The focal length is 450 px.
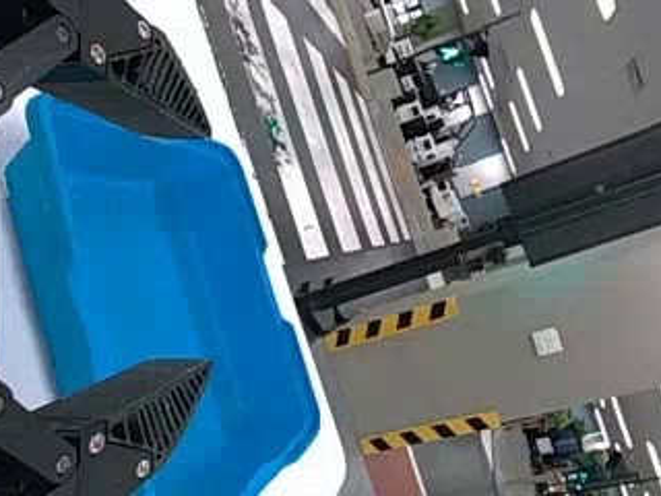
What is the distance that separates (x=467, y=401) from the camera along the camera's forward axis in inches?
92.70

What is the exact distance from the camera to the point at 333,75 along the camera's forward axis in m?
5.351

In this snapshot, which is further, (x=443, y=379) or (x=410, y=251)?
(x=410, y=251)

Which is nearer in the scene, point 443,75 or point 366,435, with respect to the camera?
point 366,435

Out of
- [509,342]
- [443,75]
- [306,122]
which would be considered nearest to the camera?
[509,342]

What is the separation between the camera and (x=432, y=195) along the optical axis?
30.311 ft

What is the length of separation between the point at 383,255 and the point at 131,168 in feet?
14.243

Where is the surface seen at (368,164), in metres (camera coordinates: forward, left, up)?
(5.562, -0.483, 1.043)

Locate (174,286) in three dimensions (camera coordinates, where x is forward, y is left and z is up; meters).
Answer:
(0.464, 0.155, -0.038)

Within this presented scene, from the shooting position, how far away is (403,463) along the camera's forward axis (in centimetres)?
270.6

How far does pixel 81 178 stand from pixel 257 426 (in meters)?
0.292

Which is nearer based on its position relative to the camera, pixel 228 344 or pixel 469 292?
pixel 228 344

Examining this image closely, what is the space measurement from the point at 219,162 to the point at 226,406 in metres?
0.256

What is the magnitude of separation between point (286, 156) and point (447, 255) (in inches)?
67.11

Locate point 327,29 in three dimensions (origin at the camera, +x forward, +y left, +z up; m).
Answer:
(5.949, 0.033, 2.902)

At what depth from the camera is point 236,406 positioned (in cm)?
48.1

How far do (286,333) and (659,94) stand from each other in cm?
416.2

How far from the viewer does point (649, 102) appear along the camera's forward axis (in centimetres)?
357.7

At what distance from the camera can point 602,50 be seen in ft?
13.753

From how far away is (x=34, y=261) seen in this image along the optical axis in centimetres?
30.9

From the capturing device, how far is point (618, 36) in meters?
3.750

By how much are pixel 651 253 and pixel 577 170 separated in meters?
0.867

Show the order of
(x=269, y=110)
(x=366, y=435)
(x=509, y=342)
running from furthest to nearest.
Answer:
(x=269, y=110)
(x=366, y=435)
(x=509, y=342)
